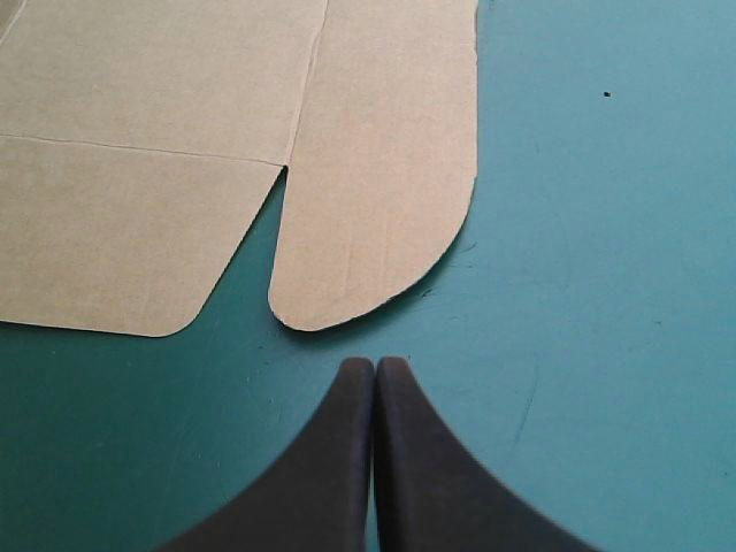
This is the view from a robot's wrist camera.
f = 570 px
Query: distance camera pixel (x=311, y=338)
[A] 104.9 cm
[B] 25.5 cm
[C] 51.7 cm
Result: B
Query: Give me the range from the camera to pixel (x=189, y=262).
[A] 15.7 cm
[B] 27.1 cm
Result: B
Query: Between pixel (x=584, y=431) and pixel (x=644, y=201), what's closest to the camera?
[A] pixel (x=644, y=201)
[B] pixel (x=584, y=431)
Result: B
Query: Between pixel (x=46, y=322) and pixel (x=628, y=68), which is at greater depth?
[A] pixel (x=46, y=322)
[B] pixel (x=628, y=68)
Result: B
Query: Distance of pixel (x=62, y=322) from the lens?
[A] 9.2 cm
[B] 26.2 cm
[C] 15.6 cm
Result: B
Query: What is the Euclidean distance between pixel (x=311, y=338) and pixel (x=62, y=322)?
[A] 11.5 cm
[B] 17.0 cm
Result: A
